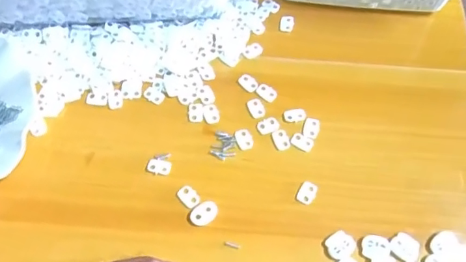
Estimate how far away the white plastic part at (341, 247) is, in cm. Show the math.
Edges: (323, 245), (356, 245)
True size ~ 2.6 cm
Apparent size = 356 - 323 = 33 px
Focal length ~ 460 px
Distance = focal length * true size / apparent size = 460 * 2.6 / 33 = 36.2 cm
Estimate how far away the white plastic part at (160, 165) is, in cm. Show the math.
Edges: (146, 165), (171, 168)
True size ~ 2.1 cm
Apparent size = sqrt((171 - 146)**2 + (168 - 165)**2) = 25 px
Distance = focal length * true size / apparent size = 460 * 2.1 / 25 = 38.6 cm
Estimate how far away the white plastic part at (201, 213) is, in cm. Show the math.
Edges: (189, 214), (217, 213)
True size ~ 2.4 cm
Apparent size = sqrt((217 - 189)**2 + (214 - 213)**2) = 28 px
Distance = focal length * true size / apparent size = 460 * 2.4 / 28 = 39.4 cm
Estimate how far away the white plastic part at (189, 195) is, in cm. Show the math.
Edges: (181, 187), (195, 205)
True size ~ 2.0 cm
Apparent size = sqrt((195 - 181)**2 + (205 - 187)**2) = 23 px
Distance = focal length * true size / apparent size = 460 * 2.0 / 23 = 40.0 cm
